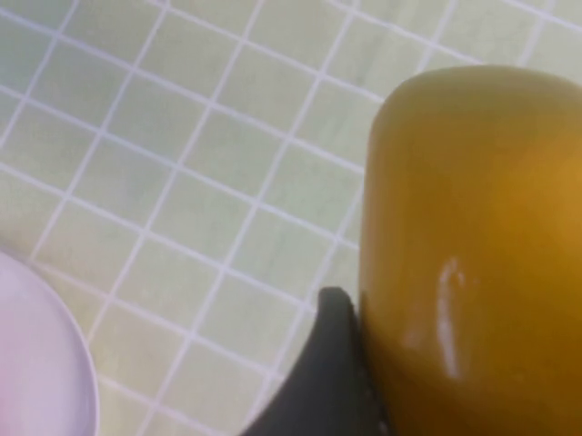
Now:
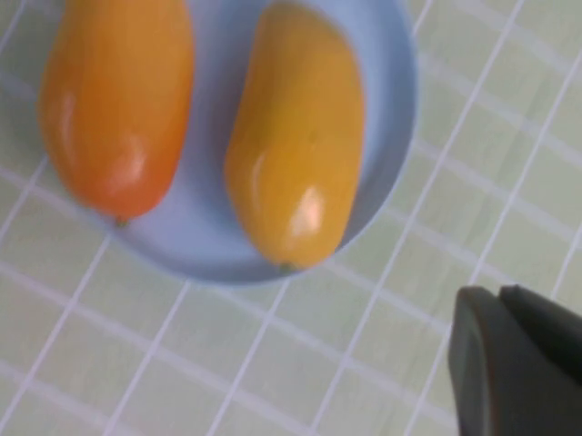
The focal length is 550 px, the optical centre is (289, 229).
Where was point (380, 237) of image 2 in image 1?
out of view
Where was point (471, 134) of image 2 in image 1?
out of view
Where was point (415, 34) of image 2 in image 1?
out of view
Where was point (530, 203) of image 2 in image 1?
out of view
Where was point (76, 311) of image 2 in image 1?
out of view
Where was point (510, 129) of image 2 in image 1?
out of view
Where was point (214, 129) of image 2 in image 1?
out of view
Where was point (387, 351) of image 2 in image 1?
out of view
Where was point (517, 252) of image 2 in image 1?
out of view
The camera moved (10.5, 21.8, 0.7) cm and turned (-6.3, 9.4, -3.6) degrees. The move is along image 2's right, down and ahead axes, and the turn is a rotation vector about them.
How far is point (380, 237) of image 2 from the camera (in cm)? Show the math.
Match in image 1: out of view, so can't triangulate
Depth by eye ≈ 31.7 cm
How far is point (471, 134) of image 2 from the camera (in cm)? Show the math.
Match in image 1: out of view, so can't triangulate
Depth by eye ≈ 32.6 cm
